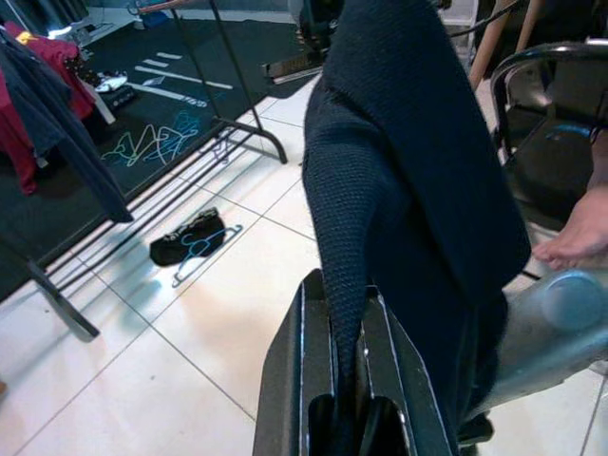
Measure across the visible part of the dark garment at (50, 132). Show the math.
Real span ≈ 13.7 cm
Edges: (32, 142), (77, 119)
Apparent span = √((77 − 32)² + (142 − 119)²) = 51 px
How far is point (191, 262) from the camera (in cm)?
128.7
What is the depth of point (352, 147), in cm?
9.8
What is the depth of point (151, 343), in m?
1.08
